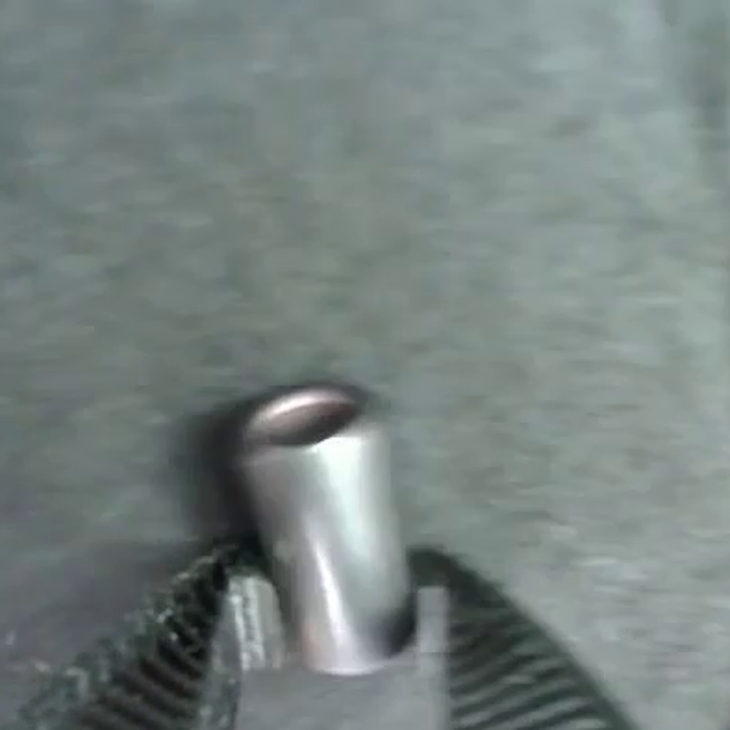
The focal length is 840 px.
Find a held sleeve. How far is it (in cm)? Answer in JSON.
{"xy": [323, 521], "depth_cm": 10.9}
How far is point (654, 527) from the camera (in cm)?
13.0
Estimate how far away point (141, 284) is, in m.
0.113
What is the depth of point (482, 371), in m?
0.119
